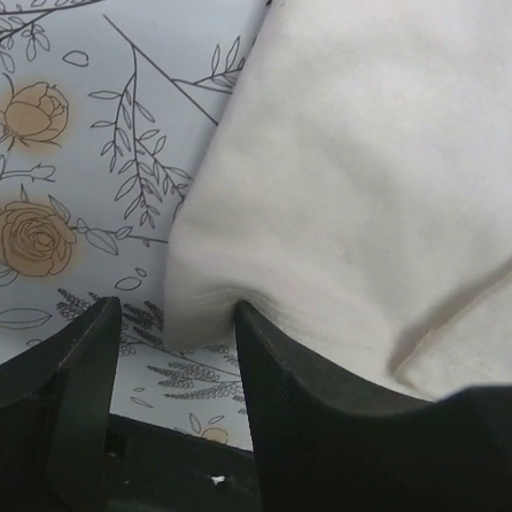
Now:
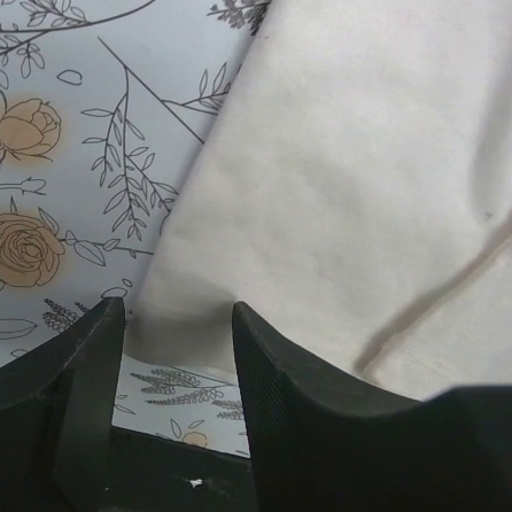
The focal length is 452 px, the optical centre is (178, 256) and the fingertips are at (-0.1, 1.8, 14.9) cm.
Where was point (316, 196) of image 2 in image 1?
[341, 178]
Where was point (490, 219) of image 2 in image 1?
out of view
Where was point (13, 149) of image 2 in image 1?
[21, 135]
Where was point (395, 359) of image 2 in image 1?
[431, 359]
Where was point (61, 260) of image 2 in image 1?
[73, 248]
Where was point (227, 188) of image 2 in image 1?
[244, 172]
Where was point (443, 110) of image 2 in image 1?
[486, 79]
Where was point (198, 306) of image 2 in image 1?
[217, 296]
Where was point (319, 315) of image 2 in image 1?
[347, 306]
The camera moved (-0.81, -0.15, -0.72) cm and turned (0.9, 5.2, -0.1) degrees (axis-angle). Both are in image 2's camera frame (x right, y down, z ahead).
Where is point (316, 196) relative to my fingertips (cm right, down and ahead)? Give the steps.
Match in image 1: (341, 178)
Lens distortion: small
With the camera's turn undone = (341, 178) rotated by (-0.9, -5.2, 0.1) degrees = (296, 188)
Shift in x = 296 - 316 = -20 px
Pixels from centre = 296 - 178 = 118 px
Depth = (focal length * move right - pixels from centre * move ahead) / shift = (452 * (-0.81) - 118 * (-0.72)) / (-20) = (-366.12 - (-84.96)) / (-20) = -281.16 / (-20) = 14.1 cm
Right of the camera = (x - centre x) * depth / focal length = (316 - 178) * 14.1 / 452 = 4.3 cm
Down from the camera = (y - centre y) * depth / focal length = (196 - 256) * 14.1 / 452 = -1.9 cm
From the fingertips = (right, down, depth) - fingertips = (4.3, -1.9, 14.1) - (-0.1, 1.8, 14.9) = (4.4, -3.7, -0.8) cm
Between the fingers? no
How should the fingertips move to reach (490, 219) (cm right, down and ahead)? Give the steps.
Match in image 1: out of view, so can't triangulate
Depth by eye: about 14.6 cm
Right of the camera: about 10.3 cm
Down from the camera: about -1.2 cm
From the fingertips = (right, down, depth) - fingertips = (10.3, -1.2, 14.6) - (-0.1, 1.8, 14.9) = (10.4, -3.0, -0.3) cm
Between the fingers? no
